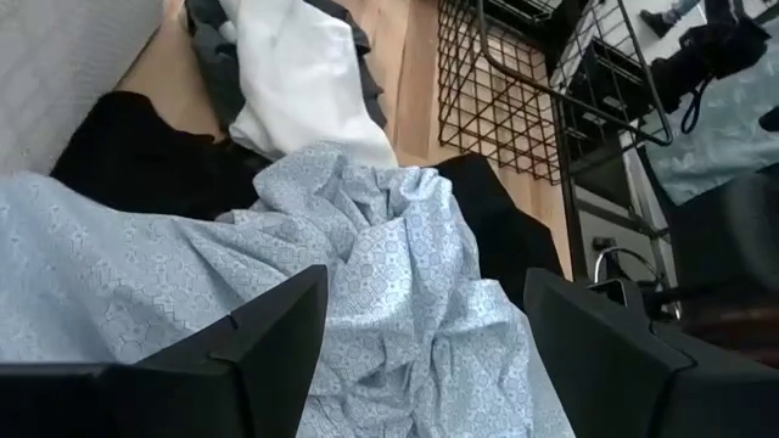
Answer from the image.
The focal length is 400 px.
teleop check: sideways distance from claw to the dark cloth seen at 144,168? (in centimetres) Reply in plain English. Seen from the wrist camera, the dark cloth seen at 144,168 is offset from the fingertips by 18.3 centimetres left.
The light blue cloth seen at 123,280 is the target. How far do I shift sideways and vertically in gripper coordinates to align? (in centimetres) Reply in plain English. To line the gripper up with the light blue cloth seen at 123,280 in its own frame, it should move 13.6 centimetres left and 3.3 centimetres down.
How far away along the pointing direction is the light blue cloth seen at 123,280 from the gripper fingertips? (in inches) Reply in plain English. Ignoring sideways offset, the light blue cloth seen at 123,280 is ahead of the fingertips along the tool axis by 2.6 inches.
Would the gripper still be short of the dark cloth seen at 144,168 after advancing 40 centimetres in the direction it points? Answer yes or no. no
